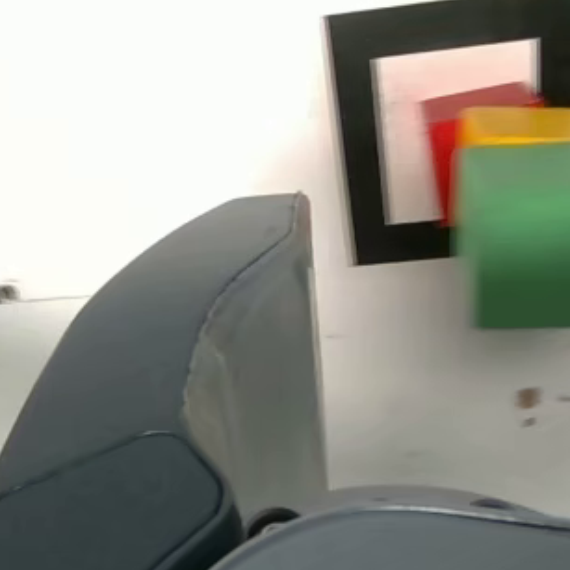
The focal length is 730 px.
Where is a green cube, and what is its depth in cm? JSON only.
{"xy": [548, 210], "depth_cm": 18.3}
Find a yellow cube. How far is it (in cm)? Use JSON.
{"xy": [485, 127], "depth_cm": 23.6}
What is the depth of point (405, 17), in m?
0.28
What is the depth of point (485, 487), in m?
0.37
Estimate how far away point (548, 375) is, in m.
0.34
